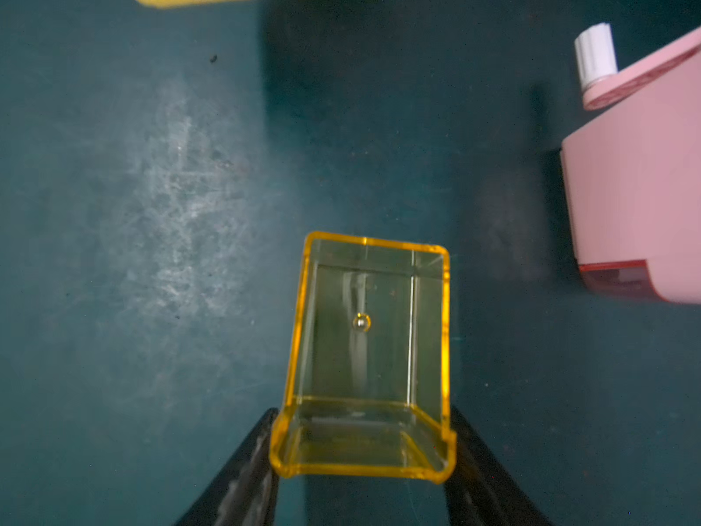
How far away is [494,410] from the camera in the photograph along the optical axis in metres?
0.122

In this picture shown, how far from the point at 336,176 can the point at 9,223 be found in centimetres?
12.3

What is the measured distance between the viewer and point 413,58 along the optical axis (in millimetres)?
130

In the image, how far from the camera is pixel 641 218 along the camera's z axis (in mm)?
98

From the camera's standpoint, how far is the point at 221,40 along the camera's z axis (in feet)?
0.402

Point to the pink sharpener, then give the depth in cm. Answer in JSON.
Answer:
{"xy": [677, 182], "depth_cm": 8.8}

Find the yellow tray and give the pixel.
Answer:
(363, 328)

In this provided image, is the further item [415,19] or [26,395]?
[415,19]

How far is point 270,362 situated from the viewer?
0.378ft

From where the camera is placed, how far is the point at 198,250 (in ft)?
0.379

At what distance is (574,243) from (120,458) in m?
0.197

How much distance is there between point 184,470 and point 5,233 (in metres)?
0.105

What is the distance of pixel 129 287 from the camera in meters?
0.112

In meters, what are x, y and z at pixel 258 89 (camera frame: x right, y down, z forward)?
(-0.038, -0.068, 0.122)

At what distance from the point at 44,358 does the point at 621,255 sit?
21.2 centimetres

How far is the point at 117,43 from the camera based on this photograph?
0.389 ft

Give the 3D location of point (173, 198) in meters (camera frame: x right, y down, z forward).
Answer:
(-0.069, -0.024, 0.116)
